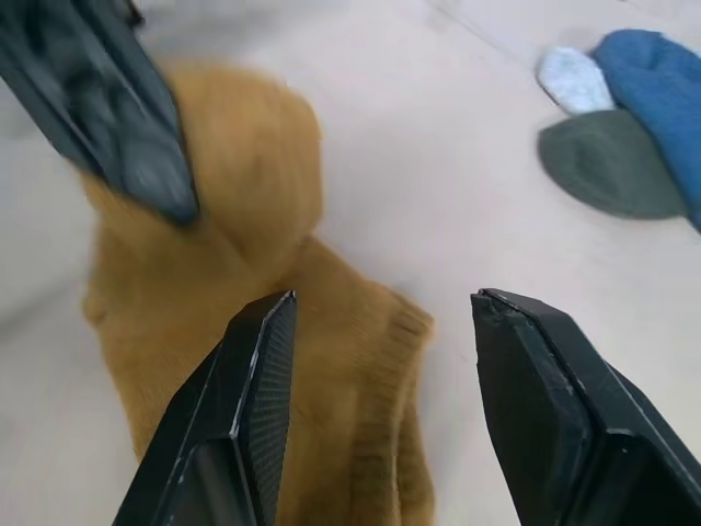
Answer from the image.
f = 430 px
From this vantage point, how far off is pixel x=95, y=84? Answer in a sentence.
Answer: The z-distance from the camera to pixel x=95, y=84 is 9.0 centimetres.
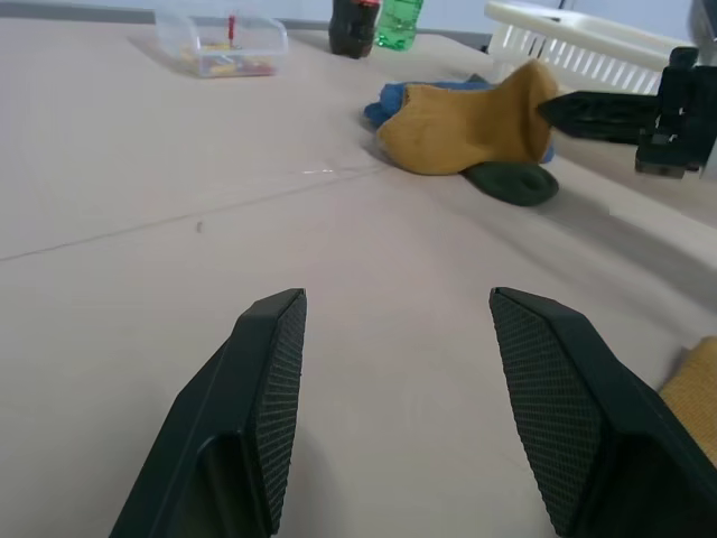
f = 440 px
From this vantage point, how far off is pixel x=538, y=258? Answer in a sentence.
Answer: The z-distance from the camera to pixel x=538, y=258 is 26.0 centimetres.
